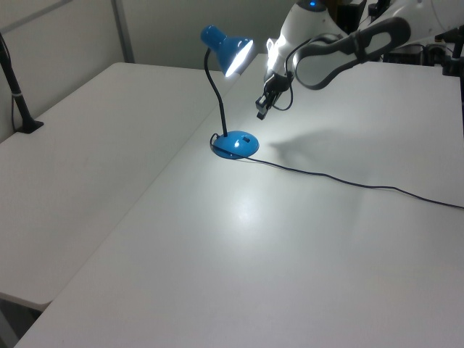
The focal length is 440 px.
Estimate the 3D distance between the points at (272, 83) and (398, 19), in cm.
36.4
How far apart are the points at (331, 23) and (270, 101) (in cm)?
26.9
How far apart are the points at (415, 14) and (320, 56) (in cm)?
19.7
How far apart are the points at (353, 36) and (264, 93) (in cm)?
32.1
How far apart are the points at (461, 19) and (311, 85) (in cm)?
31.3
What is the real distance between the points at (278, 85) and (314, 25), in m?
0.188
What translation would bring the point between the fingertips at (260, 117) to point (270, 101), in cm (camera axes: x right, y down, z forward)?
2.3, -3.4, -7.3
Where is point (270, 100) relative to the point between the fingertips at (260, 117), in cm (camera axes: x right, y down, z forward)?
2.1, -3.5, -7.6
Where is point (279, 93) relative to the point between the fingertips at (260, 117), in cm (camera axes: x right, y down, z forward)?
4.7, -5.6, -7.2
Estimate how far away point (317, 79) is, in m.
0.972
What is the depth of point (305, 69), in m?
0.968
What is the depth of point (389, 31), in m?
0.870
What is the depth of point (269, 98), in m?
1.181
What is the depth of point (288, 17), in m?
1.028
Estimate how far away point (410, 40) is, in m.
0.883
